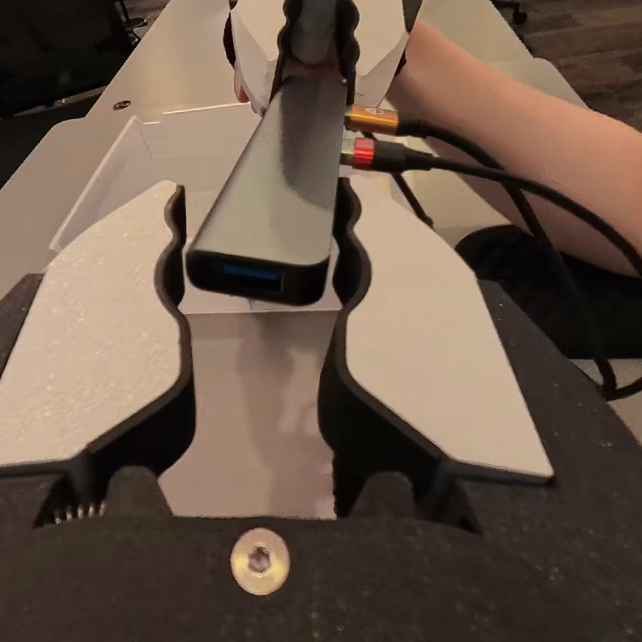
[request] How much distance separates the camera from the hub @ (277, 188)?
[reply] approx. 11.1 cm
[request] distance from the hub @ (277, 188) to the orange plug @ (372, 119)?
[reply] approx. 7.5 cm
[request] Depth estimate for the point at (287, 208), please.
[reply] approx. 10.5 cm
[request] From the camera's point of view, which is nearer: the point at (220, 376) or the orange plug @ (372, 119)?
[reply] the orange plug @ (372, 119)
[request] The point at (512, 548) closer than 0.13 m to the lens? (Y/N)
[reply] Y
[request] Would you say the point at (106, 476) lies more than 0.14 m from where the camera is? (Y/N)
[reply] N
